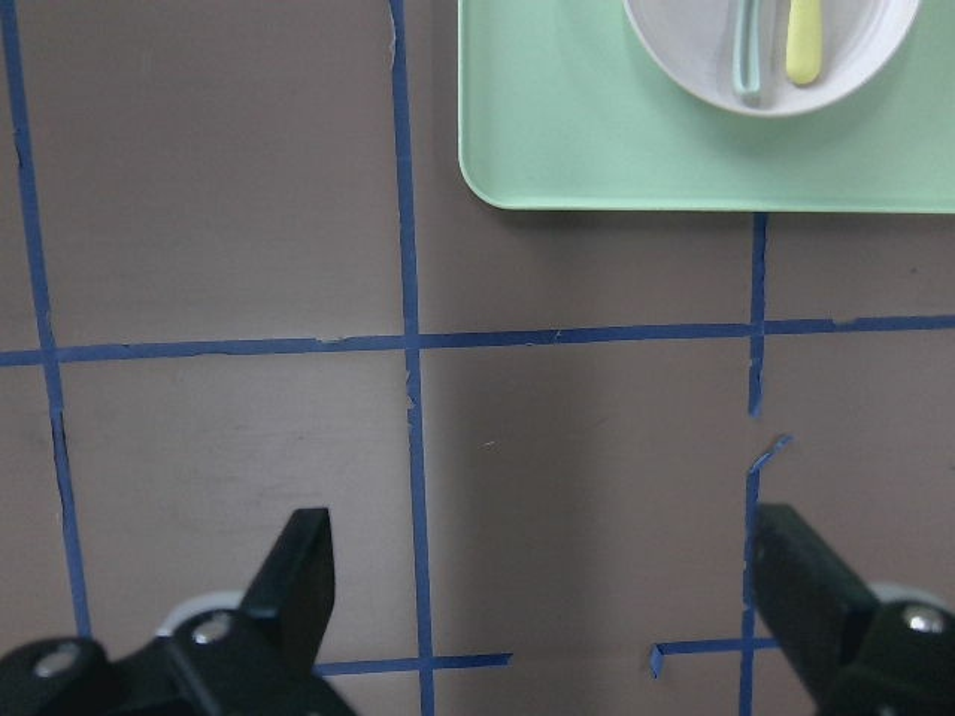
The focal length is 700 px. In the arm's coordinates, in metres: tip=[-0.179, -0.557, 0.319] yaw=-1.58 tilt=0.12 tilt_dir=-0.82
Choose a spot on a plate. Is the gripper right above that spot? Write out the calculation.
Plate: pixel (684, 33)
Spot straight below the gripper: (476, 355)
Gap right in the image ≈ 0.138 m
Gap up in the image ≈ 0.208 m
Image right, in the arm's axes = (cos(yaw), sin(yaw)) = (cos(-1.58), sin(-1.58)) = (-0.009, -1.000)
Image up, in the arm's axes = (-sin(yaw), cos(yaw)) = (1.000, -0.009)
Move = gap right * image right + gap up * image up = 0.138 * (-0.009, -1.000) + 0.208 * (1.000, -0.009) = (0.207, -0.140) m
New position = tip + move = (-0.179, -0.557) + (0.207, -0.140) = (0.028, -0.697) m
Distance to move = sqrt(0.207^2 + (-0.140)^2) = 0.250 m
Lined up (within 0.02 m)? 0.250 >= 0.02, so no
